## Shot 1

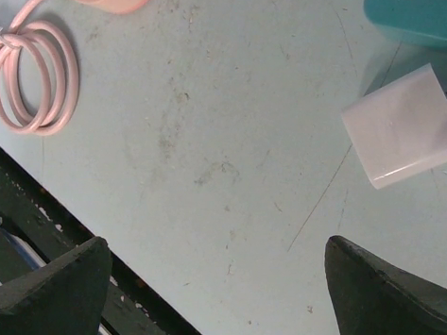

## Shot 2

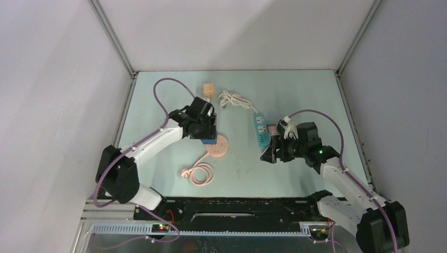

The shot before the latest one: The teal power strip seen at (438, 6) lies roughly 12.6 cm from the fingertips.
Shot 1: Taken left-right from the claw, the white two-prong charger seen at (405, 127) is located 8.1 cm right.
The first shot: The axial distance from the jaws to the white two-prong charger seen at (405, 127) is 5.0 cm.
